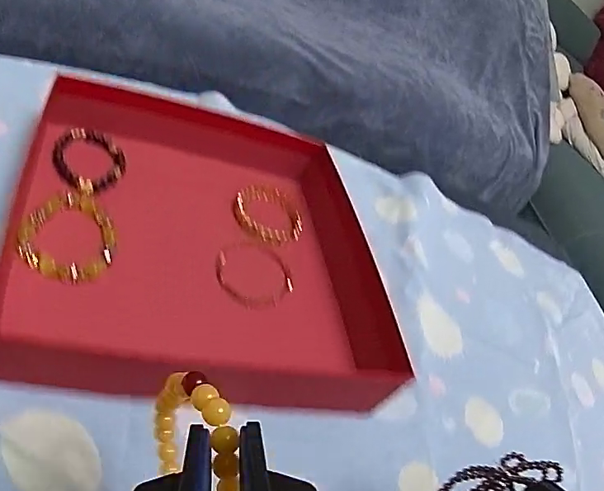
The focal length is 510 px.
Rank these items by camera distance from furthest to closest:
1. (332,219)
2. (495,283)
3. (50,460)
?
(495,283) > (332,219) > (50,460)

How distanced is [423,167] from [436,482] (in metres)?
0.936

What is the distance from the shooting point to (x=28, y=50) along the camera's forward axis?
73.2cm

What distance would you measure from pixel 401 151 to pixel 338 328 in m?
0.820

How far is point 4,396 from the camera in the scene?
21.4cm

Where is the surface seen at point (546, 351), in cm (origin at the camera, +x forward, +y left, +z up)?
(51.2, -27.7, -10.9)

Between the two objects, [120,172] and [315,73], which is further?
[315,73]

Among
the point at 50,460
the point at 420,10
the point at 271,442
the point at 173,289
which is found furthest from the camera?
the point at 420,10

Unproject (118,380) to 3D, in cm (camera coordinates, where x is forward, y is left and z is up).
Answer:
(23.2, 9.0, -6.6)

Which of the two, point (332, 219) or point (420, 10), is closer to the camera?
point (332, 219)

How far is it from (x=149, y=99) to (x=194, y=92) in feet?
1.776

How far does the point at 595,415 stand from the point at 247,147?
474 mm

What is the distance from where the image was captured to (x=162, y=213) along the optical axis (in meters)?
0.362

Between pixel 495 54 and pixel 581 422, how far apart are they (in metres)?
1.175

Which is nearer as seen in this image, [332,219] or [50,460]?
[50,460]

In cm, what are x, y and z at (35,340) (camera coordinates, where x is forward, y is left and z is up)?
(19.7, 11.6, -4.0)

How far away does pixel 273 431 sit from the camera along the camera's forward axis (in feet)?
0.922

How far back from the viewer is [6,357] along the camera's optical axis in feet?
0.660

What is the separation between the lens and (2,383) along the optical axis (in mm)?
217

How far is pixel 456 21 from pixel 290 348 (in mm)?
1312

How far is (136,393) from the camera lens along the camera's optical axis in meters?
0.245

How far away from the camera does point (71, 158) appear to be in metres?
0.354

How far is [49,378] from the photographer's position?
22.0 centimetres
